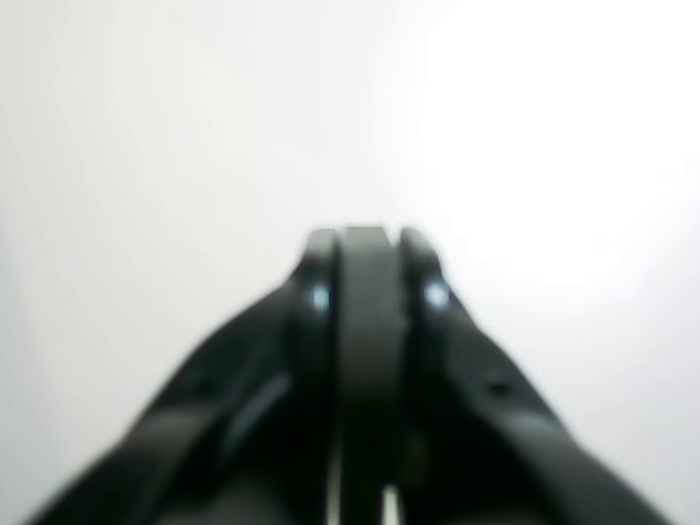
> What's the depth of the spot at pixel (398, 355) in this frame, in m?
0.095 metres.
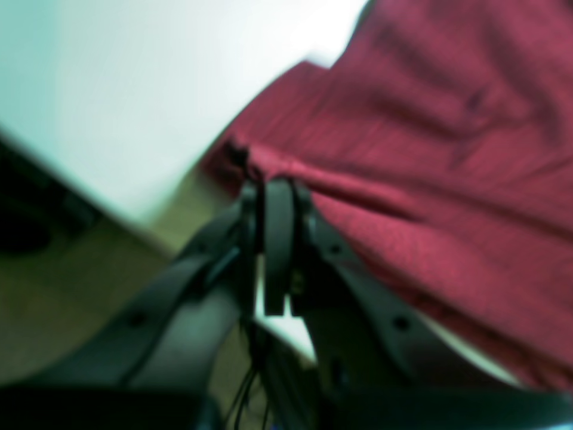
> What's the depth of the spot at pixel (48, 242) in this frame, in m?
0.852 metres.
